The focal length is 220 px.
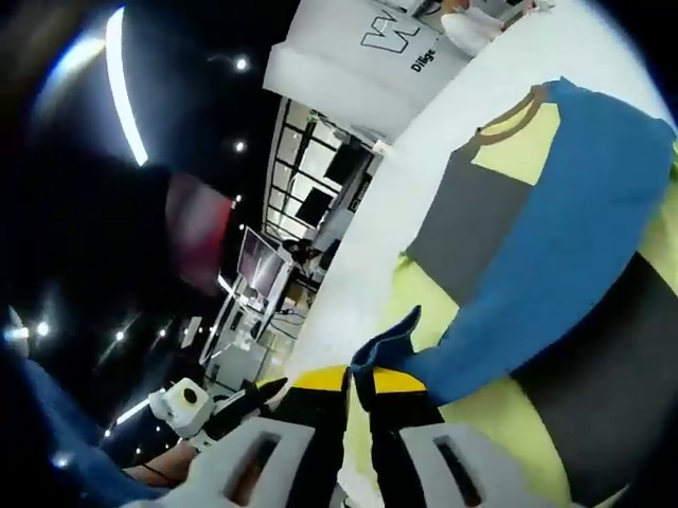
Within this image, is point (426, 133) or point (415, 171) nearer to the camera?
point (415, 171)

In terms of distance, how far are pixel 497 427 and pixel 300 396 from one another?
0.110m

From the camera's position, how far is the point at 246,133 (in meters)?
2.990

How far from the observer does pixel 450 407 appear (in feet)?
0.391

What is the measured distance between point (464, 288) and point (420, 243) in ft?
0.350

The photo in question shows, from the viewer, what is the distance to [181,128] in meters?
1.756

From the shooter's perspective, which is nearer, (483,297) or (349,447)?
(483,297)

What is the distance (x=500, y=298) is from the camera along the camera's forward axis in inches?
4.89

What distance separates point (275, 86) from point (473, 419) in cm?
333.2

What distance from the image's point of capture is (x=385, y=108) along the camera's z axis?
2.063 meters

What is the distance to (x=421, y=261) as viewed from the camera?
24.7cm

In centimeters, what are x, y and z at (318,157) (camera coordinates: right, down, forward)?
(-63.5, -206.2, 389.9)

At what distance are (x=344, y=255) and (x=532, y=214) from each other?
601 mm

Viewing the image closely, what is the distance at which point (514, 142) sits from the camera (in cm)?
17.6

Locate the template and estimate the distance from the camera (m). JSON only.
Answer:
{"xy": [498, 423], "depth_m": 0.082}

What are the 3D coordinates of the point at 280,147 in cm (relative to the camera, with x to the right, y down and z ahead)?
(-144.4, -237.9, 392.7)

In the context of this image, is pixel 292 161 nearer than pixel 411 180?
No

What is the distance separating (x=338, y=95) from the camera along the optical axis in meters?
2.063

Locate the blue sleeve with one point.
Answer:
[572, 233]
